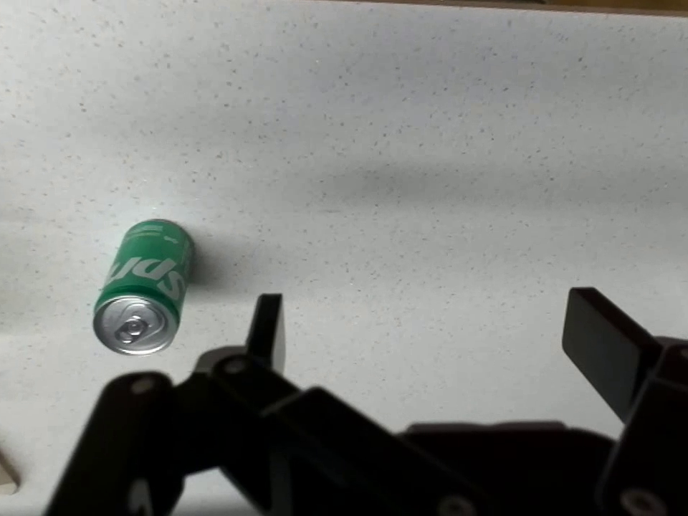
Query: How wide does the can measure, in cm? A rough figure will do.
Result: 6 cm.
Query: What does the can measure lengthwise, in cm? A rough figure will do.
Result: 11 cm.
